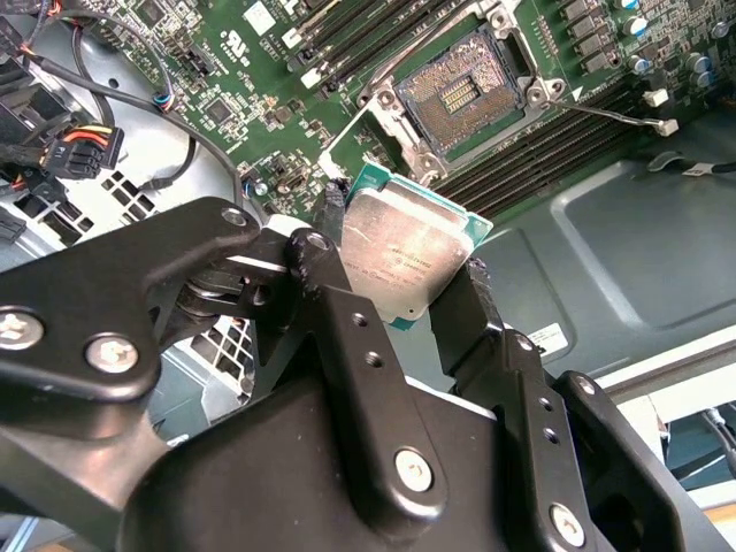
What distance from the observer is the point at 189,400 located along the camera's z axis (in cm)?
29.4

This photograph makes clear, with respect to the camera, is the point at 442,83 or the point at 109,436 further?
the point at 442,83

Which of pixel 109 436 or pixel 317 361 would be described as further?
pixel 317 361

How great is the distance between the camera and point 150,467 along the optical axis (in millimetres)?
61

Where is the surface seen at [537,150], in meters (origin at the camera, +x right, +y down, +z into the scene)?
(0.104, -0.076, 0.277)

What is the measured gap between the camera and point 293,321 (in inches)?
4.09

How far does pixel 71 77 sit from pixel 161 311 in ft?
0.721

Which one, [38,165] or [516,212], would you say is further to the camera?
[516,212]

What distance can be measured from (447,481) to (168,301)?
0.203 feet

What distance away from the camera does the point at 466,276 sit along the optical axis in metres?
0.143

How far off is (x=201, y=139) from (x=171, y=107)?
2.4 cm

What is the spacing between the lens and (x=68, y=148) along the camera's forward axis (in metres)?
0.198

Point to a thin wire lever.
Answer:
(610, 113)

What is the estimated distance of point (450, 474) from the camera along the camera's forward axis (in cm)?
7.4

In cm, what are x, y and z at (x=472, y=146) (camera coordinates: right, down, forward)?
(6.4, -7.8, 27.7)

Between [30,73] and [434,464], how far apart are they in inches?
10.06

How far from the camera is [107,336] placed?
64 millimetres

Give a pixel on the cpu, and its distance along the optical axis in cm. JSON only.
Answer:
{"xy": [403, 248], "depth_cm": 14.2}

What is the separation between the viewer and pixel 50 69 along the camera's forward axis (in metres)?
0.234
